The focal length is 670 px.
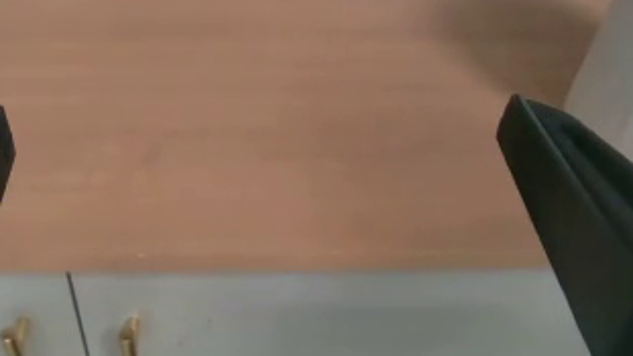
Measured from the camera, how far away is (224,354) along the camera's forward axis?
1.560 feet

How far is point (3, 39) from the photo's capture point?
0.530m

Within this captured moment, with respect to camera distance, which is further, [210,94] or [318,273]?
[210,94]

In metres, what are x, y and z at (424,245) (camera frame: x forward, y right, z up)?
(0.424, 0.064, -0.041)

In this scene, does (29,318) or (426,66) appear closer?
(29,318)

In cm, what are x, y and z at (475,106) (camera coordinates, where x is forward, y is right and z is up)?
(53.0, 11.8, 5.5)

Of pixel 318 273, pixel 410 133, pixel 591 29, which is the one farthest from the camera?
pixel 591 29

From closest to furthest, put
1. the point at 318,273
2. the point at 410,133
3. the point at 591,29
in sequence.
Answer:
the point at 318,273, the point at 410,133, the point at 591,29

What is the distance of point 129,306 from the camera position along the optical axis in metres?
0.410

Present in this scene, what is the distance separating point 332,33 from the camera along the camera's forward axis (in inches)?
23.14

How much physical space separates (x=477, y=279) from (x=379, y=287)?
0.059 meters

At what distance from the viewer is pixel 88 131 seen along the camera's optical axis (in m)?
0.460

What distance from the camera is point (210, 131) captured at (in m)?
0.476

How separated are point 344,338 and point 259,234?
0.113m

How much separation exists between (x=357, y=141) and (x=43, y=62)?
0.859ft

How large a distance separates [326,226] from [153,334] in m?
0.140

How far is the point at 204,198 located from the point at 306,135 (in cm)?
9.7

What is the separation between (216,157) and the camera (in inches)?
18.01

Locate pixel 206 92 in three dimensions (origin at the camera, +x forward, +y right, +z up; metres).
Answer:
(0.507, -0.087, 0.067)

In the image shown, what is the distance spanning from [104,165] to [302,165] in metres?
0.136

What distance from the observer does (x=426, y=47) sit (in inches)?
23.08

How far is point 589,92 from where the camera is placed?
481mm
